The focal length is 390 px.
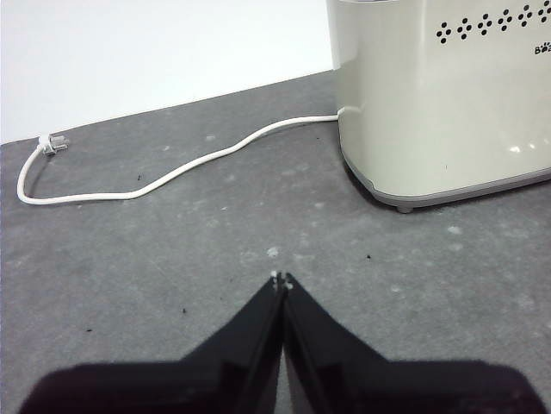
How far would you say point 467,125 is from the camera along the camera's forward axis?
286 mm

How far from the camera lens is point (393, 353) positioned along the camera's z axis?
232 millimetres

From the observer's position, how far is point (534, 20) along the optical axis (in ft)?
0.821

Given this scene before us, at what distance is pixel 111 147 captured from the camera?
60.4 centimetres

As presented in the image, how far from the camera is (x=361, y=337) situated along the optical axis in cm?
24.5

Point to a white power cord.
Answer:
(173, 172)

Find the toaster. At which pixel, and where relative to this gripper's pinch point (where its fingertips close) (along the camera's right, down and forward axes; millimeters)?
[448, 96], offset (115, -104, 140)

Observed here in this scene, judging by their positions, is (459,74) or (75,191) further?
(75,191)

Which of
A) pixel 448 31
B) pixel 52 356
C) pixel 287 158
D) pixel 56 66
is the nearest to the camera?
pixel 448 31

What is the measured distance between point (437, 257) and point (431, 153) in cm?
7.8

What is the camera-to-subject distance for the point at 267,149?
0.499 m

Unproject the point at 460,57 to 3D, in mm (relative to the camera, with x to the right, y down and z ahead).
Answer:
(117, -99, 259)

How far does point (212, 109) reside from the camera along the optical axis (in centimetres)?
67.1

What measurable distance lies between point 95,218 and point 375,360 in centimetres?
41.7

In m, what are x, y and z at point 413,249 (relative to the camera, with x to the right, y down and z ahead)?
(0.101, 0.032, 0.301)

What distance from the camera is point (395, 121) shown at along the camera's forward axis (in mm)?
289

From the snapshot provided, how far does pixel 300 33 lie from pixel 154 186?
42.7 centimetres

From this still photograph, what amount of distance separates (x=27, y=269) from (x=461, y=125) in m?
0.401

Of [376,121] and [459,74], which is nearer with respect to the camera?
[459,74]
